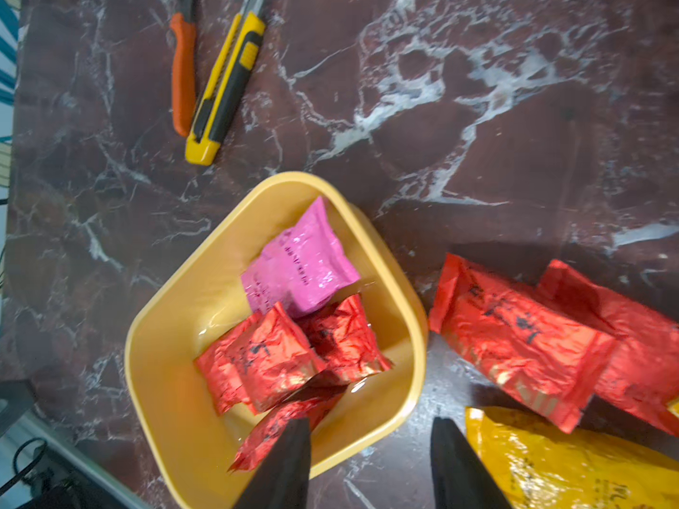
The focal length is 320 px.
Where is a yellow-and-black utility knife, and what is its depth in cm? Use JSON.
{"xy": [216, 111], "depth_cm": 29.1}
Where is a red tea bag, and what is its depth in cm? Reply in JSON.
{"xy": [540, 354], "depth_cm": 17.7}
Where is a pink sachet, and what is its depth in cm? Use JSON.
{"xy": [302, 268], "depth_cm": 21.0}
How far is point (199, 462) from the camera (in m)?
0.270
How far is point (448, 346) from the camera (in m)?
0.235
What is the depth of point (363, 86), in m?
0.254
